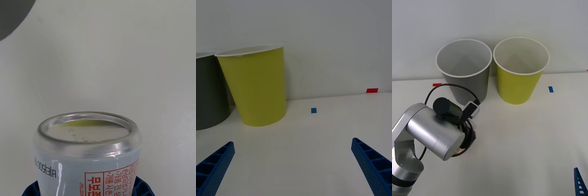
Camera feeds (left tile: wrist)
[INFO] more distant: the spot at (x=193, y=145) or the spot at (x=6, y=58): The spot at (x=6, y=58).
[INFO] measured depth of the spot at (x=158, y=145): 18 centimetres.
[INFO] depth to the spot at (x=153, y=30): 19 centimetres.
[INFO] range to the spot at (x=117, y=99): 18 centimetres.
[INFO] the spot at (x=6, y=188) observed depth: 19 centimetres.
